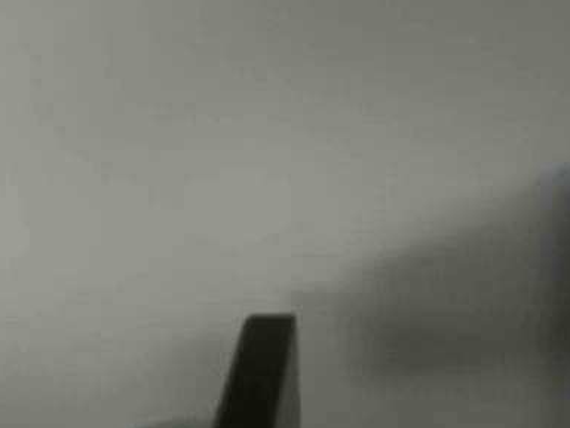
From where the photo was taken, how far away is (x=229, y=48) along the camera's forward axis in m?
0.161

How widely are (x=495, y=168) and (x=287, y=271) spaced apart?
0.037 metres

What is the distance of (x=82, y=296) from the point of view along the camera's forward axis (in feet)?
0.595

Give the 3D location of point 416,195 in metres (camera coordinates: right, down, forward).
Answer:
(0.020, -0.003, 0.166)

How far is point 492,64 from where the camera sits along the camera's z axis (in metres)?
0.156

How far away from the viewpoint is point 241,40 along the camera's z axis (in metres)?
0.160

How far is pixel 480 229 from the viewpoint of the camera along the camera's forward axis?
6.54 inches

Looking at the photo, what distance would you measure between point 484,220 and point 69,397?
0.254 feet

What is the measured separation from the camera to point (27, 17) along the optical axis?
0.538ft

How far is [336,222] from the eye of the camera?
0.169m

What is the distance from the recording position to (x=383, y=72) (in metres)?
0.159

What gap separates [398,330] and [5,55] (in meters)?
0.074

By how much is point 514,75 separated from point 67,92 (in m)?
0.067

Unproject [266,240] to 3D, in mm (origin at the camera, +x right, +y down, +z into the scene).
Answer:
(-3, 4, 172)

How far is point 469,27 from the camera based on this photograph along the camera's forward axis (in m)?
0.154

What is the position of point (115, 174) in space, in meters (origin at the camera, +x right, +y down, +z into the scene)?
(-0.026, -0.006, 0.172)
